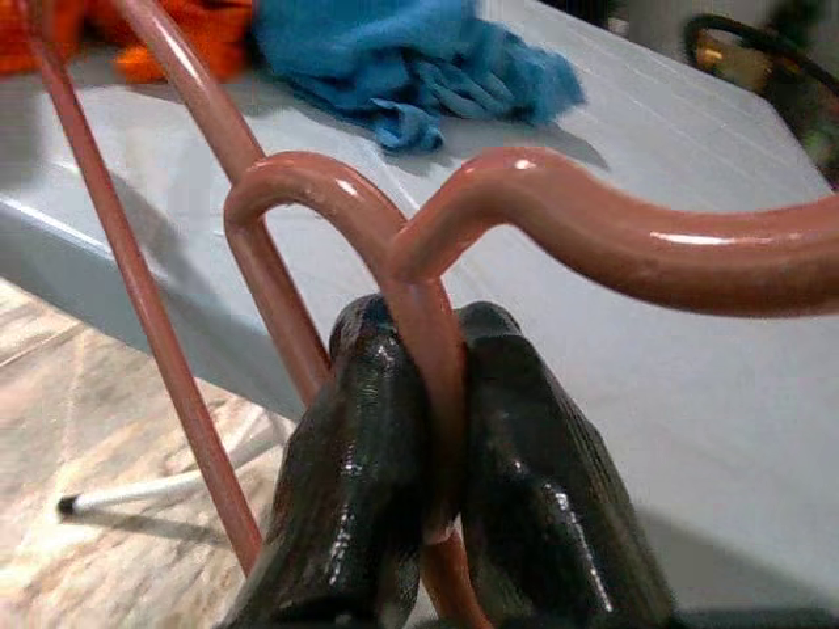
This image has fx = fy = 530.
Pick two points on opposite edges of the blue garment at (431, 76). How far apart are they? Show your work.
True span ≈ 18.1 cm
Edge pixels: (277, 76), (574, 76)
Span in pixels = 574 - 277 = 297 px
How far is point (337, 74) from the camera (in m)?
0.284
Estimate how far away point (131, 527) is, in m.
0.788
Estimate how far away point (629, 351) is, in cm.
21.3
